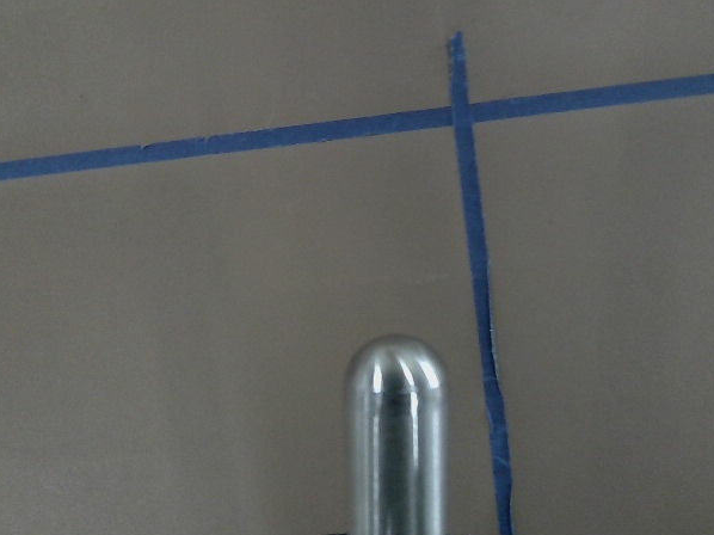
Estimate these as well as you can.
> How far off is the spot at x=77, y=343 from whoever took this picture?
Roughly 0.303 meters from the viewpoint.
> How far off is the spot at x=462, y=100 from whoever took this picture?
Roughly 0.283 meters from the viewpoint.
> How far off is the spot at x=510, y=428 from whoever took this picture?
Roughly 0.293 meters from the viewpoint.
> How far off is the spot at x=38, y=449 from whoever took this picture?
Roughly 0.309 meters from the viewpoint.
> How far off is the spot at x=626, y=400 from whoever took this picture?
Roughly 0.288 meters from the viewpoint.
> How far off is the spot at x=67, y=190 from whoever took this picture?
Roughly 0.297 meters from the viewpoint.
